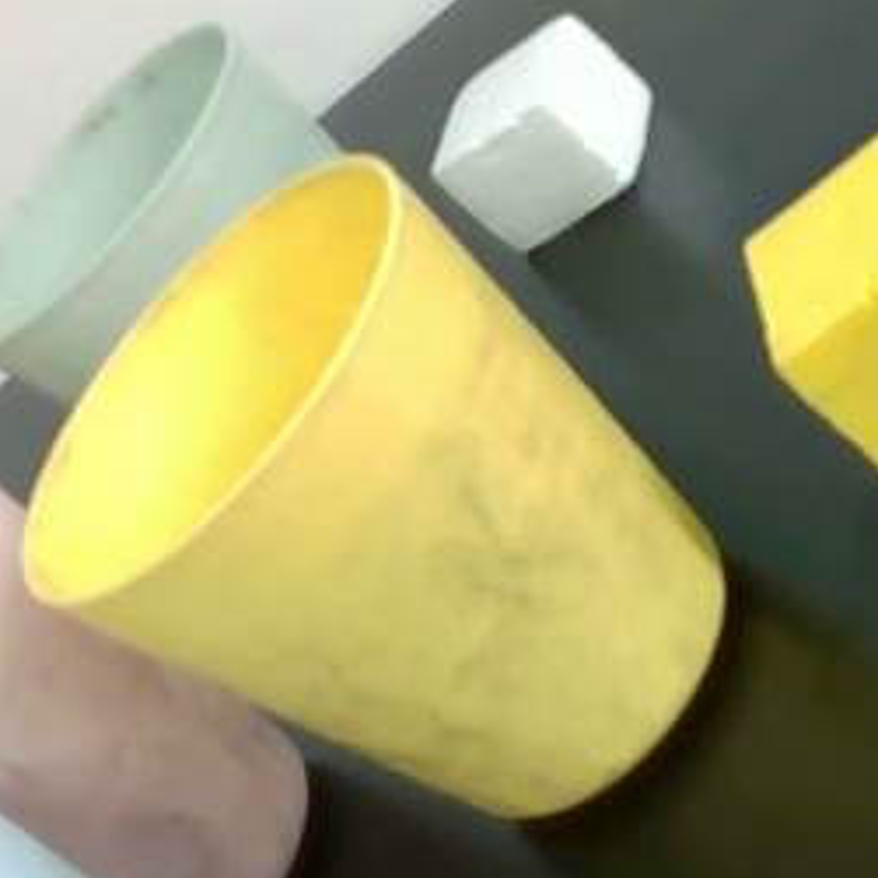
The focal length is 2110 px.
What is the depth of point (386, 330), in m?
0.278
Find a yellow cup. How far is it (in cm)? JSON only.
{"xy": [337, 487], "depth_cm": 27.6}
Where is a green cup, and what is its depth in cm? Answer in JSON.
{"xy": [197, 138], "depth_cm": 37.5}
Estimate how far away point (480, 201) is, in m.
0.460
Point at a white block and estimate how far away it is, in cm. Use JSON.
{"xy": [547, 131], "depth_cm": 44.5}
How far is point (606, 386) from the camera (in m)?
0.407
